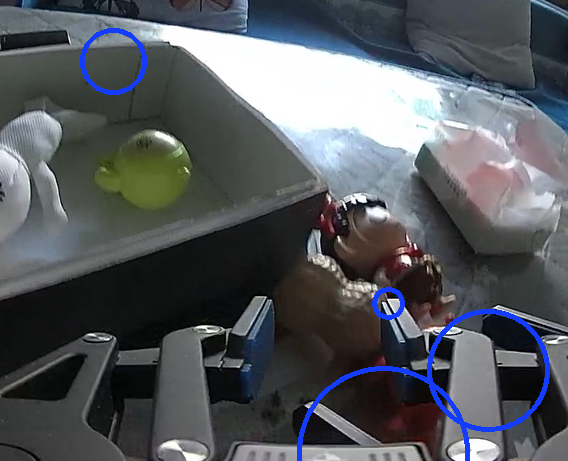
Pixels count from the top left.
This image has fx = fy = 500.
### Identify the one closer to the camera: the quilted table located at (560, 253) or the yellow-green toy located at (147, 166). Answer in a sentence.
Depth-wise, of the quilted table located at (560, 253) and the yellow-green toy located at (147, 166), the nearer is the yellow-green toy.

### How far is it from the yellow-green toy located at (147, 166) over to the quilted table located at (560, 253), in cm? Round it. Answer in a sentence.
The quilted table located at (560, 253) lies at a distance from the yellow-green toy located at (147, 166) of about 37 centimeters.

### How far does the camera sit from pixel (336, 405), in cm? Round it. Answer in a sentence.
Measured from the camera, pixel (336, 405) is 25 centimeters away.

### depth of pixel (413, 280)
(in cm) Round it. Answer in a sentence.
The distance from the camera to pixel (413, 280) is 28 centimeters.

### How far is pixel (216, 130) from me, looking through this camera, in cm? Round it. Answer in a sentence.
The camera is separated from pixel (216, 130) by 35 centimeters.

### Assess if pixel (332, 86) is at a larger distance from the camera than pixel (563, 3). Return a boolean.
False

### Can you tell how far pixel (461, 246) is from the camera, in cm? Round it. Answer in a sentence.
In this image, the depth of pixel (461, 246) is roughly 39 centimeters.

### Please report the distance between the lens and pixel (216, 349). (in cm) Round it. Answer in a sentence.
Measured from the camera, pixel (216, 349) is 11 centimeters away.

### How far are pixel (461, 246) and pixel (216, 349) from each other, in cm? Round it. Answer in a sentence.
The actual distance between pixel (461, 246) and pixel (216, 349) is close to 32 centimeters.

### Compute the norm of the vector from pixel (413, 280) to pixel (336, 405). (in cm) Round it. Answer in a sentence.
The vector from pixel (413, 280) to pixel (336, 405) has a length of 8 centimeters.

